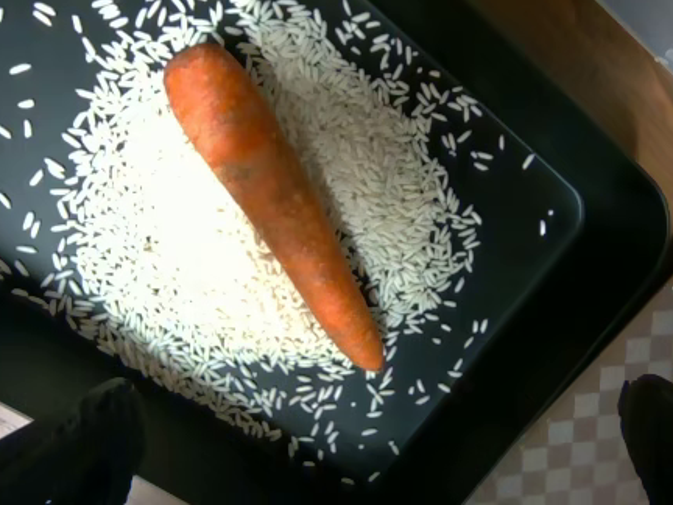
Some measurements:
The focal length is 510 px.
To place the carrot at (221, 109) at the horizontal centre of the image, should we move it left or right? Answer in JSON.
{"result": "right"}
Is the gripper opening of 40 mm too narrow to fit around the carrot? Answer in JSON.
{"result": false}
